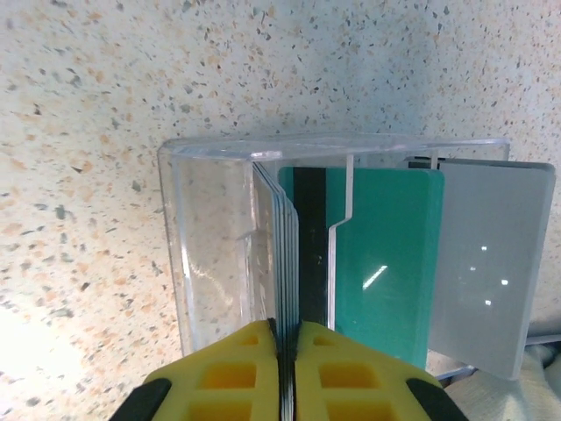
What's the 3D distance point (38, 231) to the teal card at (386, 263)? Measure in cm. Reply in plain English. From point (38, 231) to the teal card at (386, 263) it is 12 centimetres.
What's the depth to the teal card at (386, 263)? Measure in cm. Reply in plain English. The estimated depth of the teal card at (386, 263) from the camera is 11 centimetres.
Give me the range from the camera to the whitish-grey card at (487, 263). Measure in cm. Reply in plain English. In camera coordinates, the whitish-grey card at (487, 263) has a depth of 13 centimetres.
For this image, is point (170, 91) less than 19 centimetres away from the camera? yes
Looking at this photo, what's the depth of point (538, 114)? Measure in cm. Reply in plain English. The distance between the lens and point (538, 114) is 25 centimetres.
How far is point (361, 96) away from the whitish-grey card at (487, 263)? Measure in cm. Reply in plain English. The distance from point (361, 96) to the whitish-grey card at (487, 263) is 9 centimetres.
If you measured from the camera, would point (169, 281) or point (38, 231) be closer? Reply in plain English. From the camera's viewpoint, the closer of point (169, 281) and point (38, 231) is point (38, 231).
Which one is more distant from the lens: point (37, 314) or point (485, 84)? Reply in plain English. Seen from the camera, of point (37, 314) and point (485, 84) the further one is point (485, 84).
